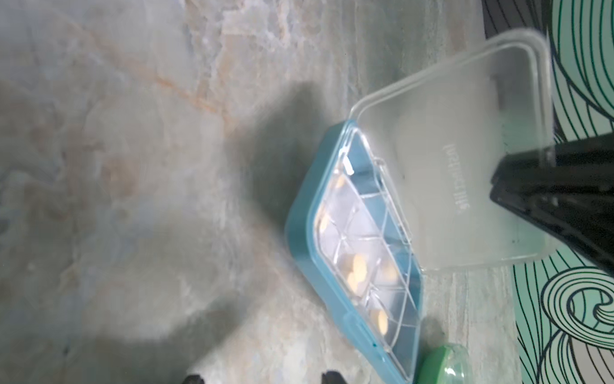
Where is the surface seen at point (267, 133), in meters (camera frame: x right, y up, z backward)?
(-0.017, 0.023, -0.127)

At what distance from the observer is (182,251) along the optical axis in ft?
0.309

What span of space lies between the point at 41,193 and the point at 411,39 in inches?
10.00

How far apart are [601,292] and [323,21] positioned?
0.543 metres

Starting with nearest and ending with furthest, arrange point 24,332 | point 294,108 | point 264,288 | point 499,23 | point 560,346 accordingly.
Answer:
point 24,332, point 264,288, point 294,108, point 499,23, point 560,346

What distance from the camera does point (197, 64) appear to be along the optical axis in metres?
0.105

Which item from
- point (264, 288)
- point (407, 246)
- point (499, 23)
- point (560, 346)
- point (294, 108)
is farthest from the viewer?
point (560, 346)

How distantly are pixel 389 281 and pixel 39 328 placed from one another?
0.148 m

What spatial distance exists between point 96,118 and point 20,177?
0.079 feet

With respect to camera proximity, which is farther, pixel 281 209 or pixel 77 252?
pixel 281 209

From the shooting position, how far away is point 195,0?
108mm

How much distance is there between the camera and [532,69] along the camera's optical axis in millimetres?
127

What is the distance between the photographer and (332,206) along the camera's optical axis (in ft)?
0.444

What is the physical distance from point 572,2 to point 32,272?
56.9 centimetres

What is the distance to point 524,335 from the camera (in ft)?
1.743

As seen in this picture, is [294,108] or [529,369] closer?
[294,108]

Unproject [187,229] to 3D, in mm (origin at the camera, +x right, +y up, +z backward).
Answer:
(-41, -12, -96)

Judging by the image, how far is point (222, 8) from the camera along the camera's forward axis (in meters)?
0.116

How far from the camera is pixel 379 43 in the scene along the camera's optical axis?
0.687 feet

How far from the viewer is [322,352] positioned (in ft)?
0.470

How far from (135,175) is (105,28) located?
0.041 m

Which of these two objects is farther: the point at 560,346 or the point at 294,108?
the point at 560,346

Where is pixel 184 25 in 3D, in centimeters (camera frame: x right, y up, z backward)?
(-4.4, 5.4, -10.3)
